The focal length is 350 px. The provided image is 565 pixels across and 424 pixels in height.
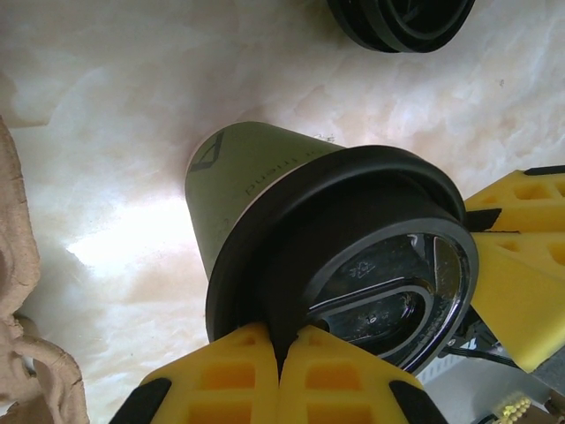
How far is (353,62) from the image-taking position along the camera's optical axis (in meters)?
0.191

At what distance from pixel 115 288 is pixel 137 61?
11.8 centimetres

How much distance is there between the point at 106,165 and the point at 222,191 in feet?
0.250

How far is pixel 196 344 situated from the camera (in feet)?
0.768

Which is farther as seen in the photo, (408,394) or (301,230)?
(301,230)

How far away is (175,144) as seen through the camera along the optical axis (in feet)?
0.558

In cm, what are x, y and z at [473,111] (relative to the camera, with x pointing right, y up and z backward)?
(14.1, 7.4, -24.7)

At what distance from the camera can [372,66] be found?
197 mm

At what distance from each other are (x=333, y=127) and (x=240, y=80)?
0.063 m

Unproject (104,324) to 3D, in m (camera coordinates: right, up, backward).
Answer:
(-0.099, -0.063, -0.198)

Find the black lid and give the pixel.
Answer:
(353, 257)

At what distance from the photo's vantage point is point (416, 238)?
0.287 ft

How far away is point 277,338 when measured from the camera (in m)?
0.079

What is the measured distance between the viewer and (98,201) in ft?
0.547

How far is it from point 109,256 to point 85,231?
19 mm

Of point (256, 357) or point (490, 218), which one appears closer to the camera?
point (256, 357)

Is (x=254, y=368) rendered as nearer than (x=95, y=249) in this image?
Yes

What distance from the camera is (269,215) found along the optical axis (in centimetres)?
8.0
